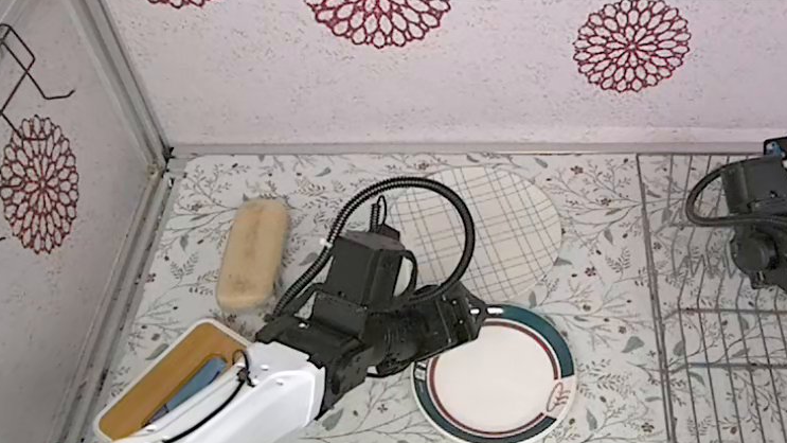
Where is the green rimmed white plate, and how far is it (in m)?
(486, 418), 0.936 m
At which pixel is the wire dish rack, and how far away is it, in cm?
(752, 375), 97.8 cm
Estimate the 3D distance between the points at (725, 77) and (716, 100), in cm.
4.9
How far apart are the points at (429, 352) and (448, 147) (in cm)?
54.8
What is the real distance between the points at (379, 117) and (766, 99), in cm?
60.4
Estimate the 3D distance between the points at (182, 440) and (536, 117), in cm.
84.9
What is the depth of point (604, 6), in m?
1.10
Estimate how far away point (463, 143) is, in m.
1.27
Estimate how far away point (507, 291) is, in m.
1.06
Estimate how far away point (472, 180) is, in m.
1.19
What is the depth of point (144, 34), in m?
1.11
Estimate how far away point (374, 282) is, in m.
0.70
